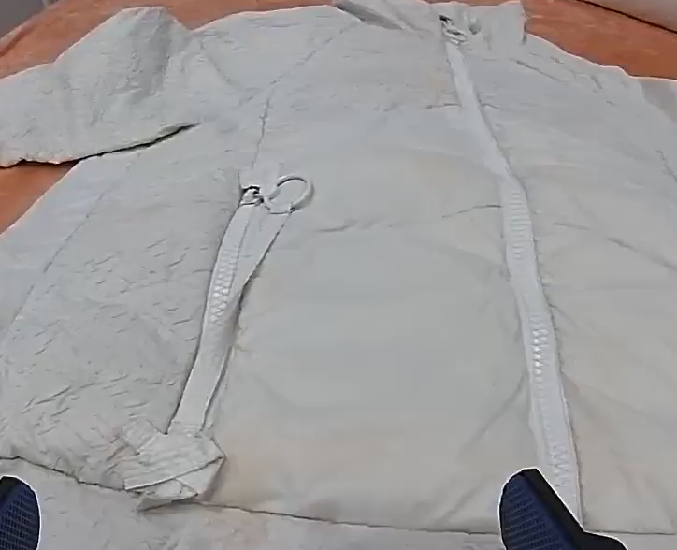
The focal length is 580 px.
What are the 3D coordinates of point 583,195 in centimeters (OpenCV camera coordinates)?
(15.4, -5.1, 33.8)

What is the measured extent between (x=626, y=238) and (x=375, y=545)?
0.232 metres

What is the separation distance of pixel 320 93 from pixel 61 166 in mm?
218

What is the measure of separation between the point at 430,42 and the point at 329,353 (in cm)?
43.3

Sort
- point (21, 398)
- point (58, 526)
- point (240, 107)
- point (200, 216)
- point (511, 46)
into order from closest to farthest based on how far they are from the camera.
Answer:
point (58, 526), point (21, 398), point (200, 216), point (240, 107), point (511, 46)

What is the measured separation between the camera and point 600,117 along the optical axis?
47.5 centimetres

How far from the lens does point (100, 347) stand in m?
0.235

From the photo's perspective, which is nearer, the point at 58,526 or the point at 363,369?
the point at 58,526

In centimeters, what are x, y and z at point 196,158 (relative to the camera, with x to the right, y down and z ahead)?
(-9.7, -8.2, 39.0)

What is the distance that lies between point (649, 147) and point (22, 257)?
1.596 feet

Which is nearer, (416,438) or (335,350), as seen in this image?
(416,438)

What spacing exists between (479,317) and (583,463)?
0.270 feet

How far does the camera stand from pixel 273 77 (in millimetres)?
495

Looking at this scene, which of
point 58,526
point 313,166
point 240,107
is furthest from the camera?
point 240,107

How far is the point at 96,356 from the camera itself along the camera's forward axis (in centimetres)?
23.1

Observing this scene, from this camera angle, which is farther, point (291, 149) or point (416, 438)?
point (291, 149)

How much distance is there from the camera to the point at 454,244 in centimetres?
29.9

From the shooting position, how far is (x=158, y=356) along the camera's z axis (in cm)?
23.6

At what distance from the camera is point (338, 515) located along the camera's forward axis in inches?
7.31

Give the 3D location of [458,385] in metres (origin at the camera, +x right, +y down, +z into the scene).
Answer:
(0.049, 0.044, 0.225)

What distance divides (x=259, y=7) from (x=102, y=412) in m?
0.665

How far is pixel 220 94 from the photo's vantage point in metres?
0.469

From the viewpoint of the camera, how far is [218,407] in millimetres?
216
